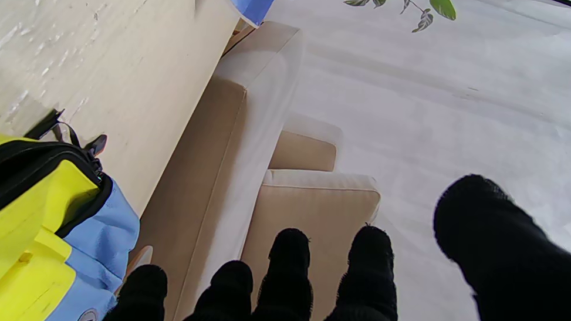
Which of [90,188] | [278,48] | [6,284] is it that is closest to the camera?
[6,284]

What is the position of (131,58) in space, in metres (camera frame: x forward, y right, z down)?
(0.283, -0.140, -0.093)

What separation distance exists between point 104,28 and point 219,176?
0.389 meters

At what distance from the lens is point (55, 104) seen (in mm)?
207

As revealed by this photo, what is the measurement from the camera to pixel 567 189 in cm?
66.8

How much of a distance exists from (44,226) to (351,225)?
475 millimetres

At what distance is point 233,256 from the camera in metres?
0.550

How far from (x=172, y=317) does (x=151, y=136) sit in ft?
0.985

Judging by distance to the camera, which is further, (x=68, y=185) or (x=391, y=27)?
(x=391, y=27)

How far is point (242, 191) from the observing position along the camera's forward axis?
0.588 metres

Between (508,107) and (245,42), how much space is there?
0.635m

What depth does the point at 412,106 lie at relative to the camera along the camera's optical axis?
0.726m

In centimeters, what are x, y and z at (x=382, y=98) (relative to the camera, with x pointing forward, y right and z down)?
(73.0, 22.0, -14.2)

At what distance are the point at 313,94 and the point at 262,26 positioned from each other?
0.244 metres

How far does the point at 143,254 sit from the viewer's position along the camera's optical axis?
528mm

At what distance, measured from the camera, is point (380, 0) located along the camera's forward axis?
89.3 cm

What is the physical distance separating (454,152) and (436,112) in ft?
0.337

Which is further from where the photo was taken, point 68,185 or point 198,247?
point 198,247

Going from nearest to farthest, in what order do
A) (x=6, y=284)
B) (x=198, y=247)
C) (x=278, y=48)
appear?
1. (x=6, y=284)
2. (x=198, y=247)
3. (x=278, y=48)

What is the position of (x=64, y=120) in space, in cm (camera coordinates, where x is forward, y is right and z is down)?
(22.2, -15.8, -2.9)

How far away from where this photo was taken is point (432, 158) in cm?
66.7

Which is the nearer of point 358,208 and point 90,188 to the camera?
point 90,188

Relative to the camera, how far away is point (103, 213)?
25.3 cm
